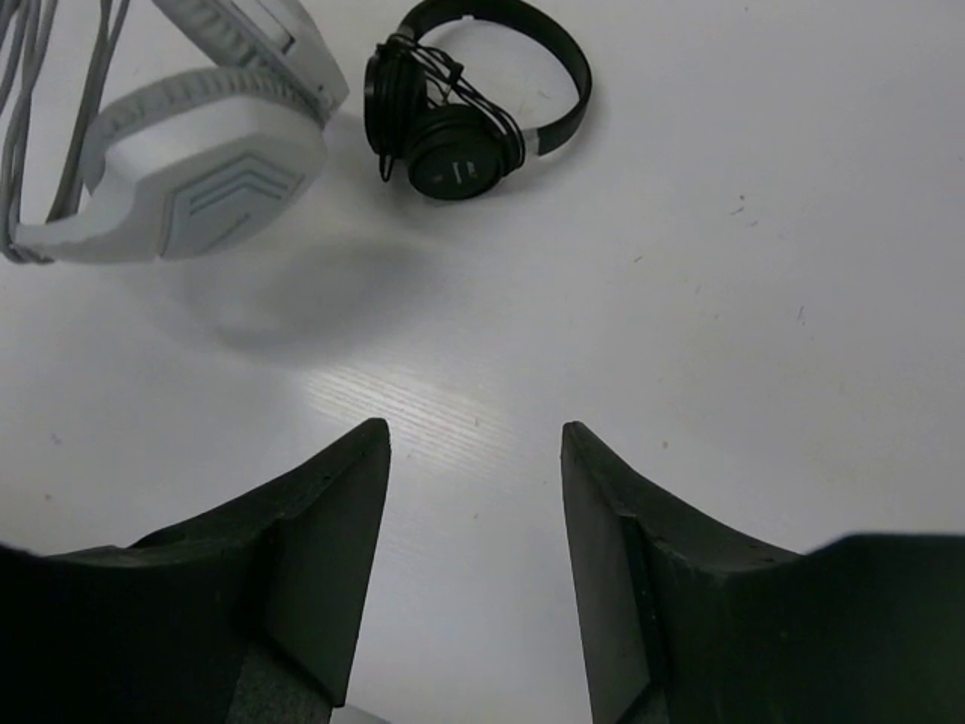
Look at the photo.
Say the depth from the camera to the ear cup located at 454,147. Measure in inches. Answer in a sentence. The ear cup located at 454,147 has a depth from the camera of 15.3 in.
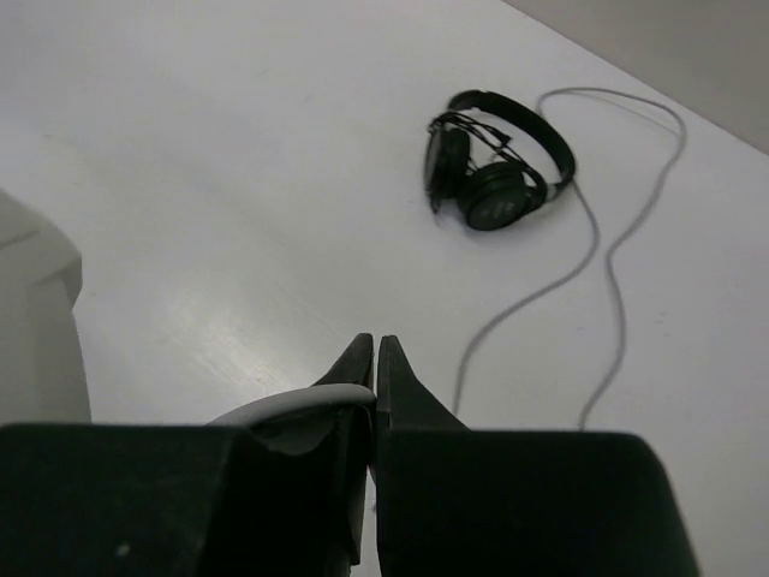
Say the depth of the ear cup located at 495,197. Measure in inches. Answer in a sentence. The ear cup located at 495,197 has a depth from the camera of 16.7 in.
